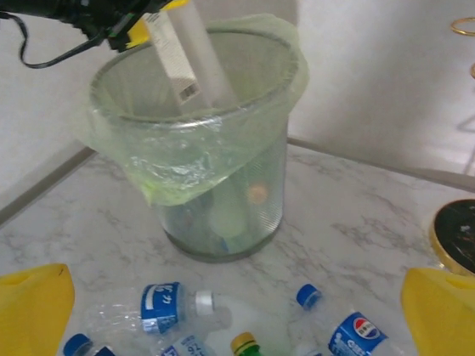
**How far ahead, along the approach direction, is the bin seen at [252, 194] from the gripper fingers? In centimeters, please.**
About 29.8 centimeters along the axis.

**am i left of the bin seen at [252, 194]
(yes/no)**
yes

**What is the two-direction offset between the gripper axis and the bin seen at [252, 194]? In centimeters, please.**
Move 1.9 centimeters right and 15.3 centimeters down.

